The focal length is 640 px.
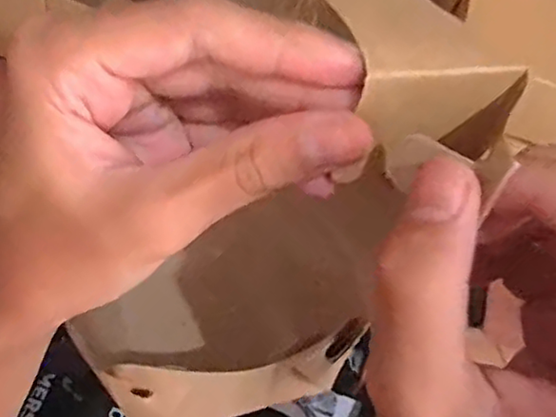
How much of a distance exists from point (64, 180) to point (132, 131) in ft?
0.105

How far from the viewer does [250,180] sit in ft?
0.528

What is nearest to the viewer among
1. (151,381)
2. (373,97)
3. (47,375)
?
(373,97)

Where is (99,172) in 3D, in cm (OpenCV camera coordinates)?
(-4.6, -0.9, 16.1)

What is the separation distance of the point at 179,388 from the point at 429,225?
4.07 inches

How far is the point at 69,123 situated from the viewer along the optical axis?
157 mm

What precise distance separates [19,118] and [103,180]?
0.026 metres

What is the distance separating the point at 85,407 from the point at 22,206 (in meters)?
0.206

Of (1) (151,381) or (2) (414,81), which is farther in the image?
(1) (151,381)

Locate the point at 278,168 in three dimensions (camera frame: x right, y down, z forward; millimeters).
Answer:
(-1, -10, 160)

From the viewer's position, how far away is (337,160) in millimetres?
159

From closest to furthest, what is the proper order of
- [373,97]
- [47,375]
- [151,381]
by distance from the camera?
[373,97]
[151,381]
[47,375]

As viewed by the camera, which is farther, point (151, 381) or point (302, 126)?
point (151, 381)

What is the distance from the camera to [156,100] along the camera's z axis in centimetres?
18.0

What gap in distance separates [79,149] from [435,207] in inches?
3.36

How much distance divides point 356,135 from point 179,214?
47 millimetres

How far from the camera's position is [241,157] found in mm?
159

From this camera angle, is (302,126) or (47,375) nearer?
(302,126)

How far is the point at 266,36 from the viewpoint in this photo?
15.0 centimetres

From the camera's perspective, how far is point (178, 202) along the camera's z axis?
160mm

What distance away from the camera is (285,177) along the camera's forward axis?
16.2 centimetres

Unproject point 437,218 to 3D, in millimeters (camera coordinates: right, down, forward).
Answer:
(33, 3, 145)

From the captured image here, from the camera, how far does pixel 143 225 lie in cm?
16.0
